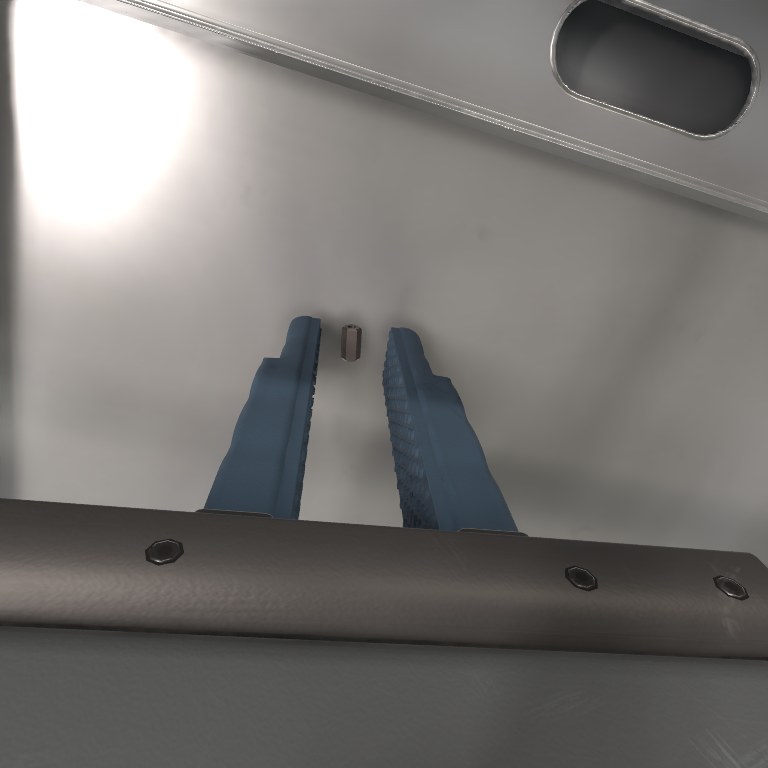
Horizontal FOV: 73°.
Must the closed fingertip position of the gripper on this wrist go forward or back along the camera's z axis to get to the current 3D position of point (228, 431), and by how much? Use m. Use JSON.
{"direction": "forward", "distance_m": 0.024}

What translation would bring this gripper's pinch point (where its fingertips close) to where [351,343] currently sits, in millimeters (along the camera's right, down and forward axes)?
(-1, -3, 3)

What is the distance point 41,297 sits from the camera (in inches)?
7.91

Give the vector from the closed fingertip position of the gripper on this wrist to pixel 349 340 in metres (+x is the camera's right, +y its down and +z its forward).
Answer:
(-0.001, -0.004, 0.002)

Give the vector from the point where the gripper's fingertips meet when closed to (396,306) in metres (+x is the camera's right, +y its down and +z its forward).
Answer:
(0.018, -0.018, 0.004)

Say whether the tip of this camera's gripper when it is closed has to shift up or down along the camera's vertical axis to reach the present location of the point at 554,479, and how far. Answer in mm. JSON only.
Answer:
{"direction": "down", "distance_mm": 60}

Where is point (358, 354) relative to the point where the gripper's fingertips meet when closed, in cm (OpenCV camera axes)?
(0.2, 0.1, 0.7)

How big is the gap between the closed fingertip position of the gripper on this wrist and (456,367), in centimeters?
4.8

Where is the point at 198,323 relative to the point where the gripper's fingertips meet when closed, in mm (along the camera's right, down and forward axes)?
(-62, -11, 2)

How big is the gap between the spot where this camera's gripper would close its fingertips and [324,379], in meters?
0.024

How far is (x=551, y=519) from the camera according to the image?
0.266 m

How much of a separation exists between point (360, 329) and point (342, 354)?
1.3 cm

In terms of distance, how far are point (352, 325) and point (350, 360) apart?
14 millimetres

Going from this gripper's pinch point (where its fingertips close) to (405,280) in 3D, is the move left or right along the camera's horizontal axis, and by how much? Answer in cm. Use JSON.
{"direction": "right", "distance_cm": 2.1}

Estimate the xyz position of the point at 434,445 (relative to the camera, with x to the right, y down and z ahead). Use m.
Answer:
(0.012, 0.015, 0.124)

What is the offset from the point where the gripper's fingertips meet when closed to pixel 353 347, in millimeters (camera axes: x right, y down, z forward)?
(0, -1, 3)

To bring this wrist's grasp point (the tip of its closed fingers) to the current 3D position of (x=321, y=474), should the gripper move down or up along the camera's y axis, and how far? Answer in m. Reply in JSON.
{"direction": "down", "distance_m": 0.056}

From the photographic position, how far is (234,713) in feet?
0.165

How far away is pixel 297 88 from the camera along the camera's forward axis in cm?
17.6
